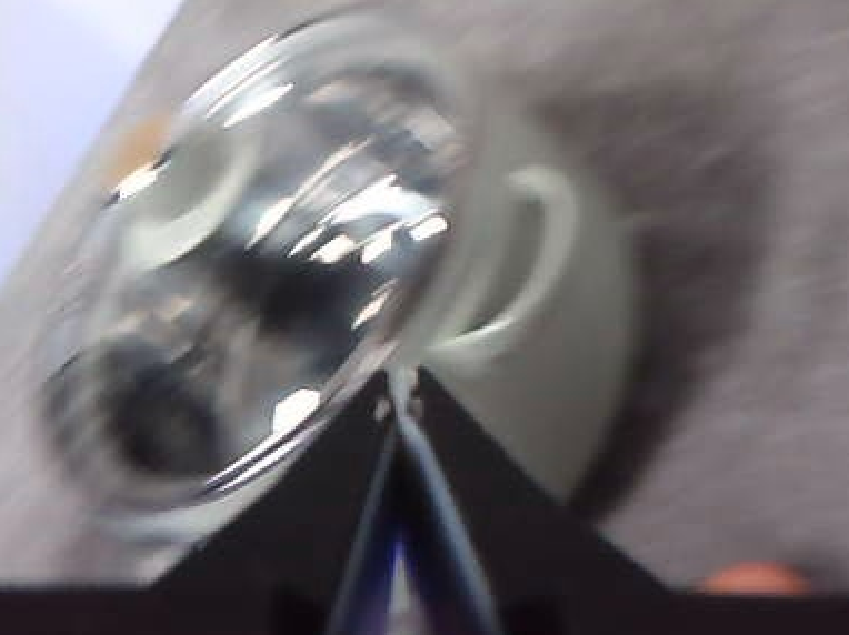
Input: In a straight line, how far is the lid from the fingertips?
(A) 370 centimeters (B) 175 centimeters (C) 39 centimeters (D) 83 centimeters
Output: C
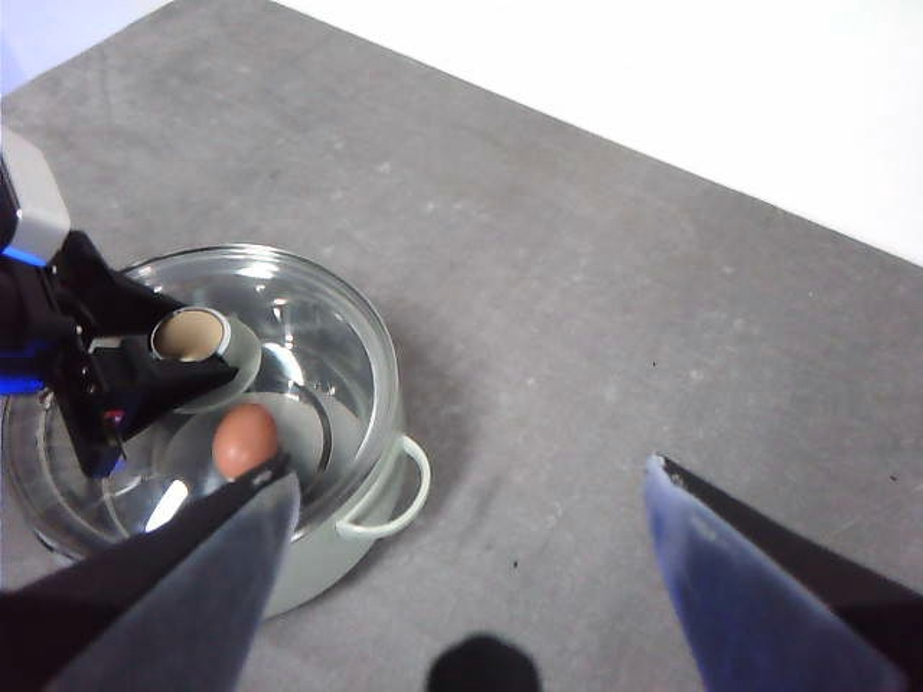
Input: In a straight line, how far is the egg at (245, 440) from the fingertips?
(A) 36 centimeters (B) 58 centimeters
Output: A
